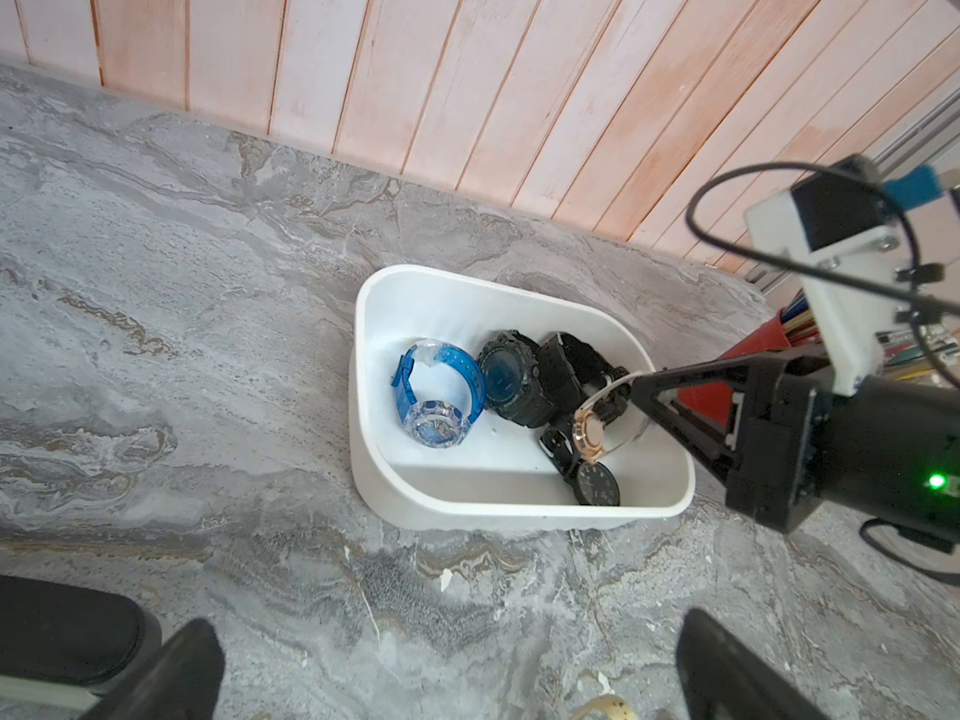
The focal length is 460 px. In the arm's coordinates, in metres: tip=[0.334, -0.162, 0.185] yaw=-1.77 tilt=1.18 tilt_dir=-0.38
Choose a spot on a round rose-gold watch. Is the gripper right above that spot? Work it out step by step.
Round rose-gold watch: pixel (588, 435)
Going straight down, the gripper lands at: (303, 710)
Offset right in the picture ≈ 0.164 m
Offset up in the picture ≈ 0.153 m
Picture right, in the arm's axes = (cos(yaw), sin(yaw)) = (cos(-1.77), sin(-1.77)) = (-0.198, -0.980)
Picture up, in the arm's axes = (-sin(yaw), cos(yaw)) = (0.980, -0.198)
Move = offset right × picture right + offset up × picture up = 0.164 × (-0.198, -0.980) + 0.153 × (0.980, -0.198) = (0.117, -0.191) m
Goal = tip + move = (0.334, -0.162) + (0.117, -0.191) = (0.451, -0.353) m
Length of the move = √(0.117² + (-0.191)²) = 0.224 m
Lined up (within 0.02 m)? 0.224 ≥ 0.02, so no
